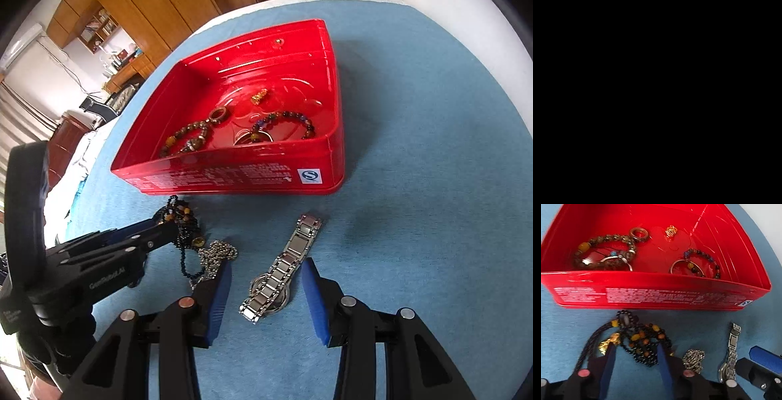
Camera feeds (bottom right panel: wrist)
What is the Euclidean distance between the point at 639,234 and the point at 562,393?
A) 17.1 inches
B) 78.1 inches
C) 8.0 inches
D) 36.6 inches
Answer: C)
Guess how far the silver watch at 730,352 is from the lens.
A) 6.2 inches
B) 3.4 inches
Answer: A)
What's the depth to the point at 730,220?
A) 10.8 inches
B) 7.6 inches
C) 5.3 inches
D) 15.4 inches
Answer: B)
